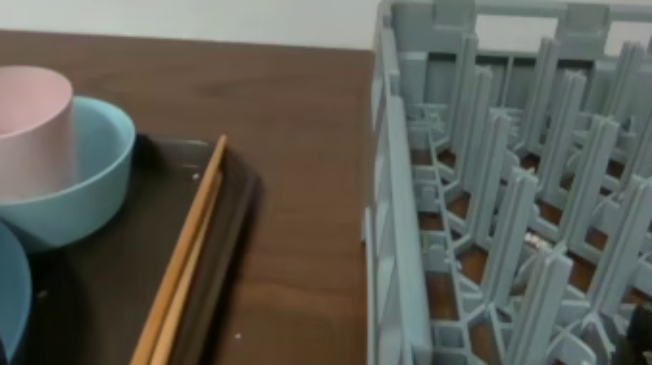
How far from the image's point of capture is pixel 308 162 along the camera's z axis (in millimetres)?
445

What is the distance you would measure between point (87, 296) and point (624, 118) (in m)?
0.39

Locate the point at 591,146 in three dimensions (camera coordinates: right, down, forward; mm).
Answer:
(137, -19, 328)

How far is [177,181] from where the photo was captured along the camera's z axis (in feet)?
1.36

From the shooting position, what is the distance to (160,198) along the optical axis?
39.8 centimetres

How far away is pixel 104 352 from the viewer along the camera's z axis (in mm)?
299

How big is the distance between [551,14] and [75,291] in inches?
14.22

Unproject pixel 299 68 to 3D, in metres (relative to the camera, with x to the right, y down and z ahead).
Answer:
(-0.026, -0.106, 0.573)

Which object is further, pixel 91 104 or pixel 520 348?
pixel 91 104

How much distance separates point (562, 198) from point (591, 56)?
4.93 inches

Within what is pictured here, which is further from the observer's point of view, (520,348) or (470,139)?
(470,139)

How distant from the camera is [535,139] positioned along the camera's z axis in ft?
1.50

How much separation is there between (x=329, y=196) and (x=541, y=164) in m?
0.14

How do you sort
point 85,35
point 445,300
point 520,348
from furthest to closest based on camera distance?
point 85,35, point 445,300, point 520,348

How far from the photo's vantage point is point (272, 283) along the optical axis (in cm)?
34.6

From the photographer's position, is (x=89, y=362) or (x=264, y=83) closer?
(x=89, y=362)

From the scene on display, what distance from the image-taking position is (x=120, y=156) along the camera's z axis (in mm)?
360

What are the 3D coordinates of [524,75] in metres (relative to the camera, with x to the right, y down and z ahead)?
(0.150, -0.082, 0.476)

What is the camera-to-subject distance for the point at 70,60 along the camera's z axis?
57.1 cm

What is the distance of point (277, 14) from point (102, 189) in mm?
318

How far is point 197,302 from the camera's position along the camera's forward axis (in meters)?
0.32

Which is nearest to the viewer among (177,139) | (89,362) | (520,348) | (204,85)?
(520,348)

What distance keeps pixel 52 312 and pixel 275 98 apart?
0.27 m
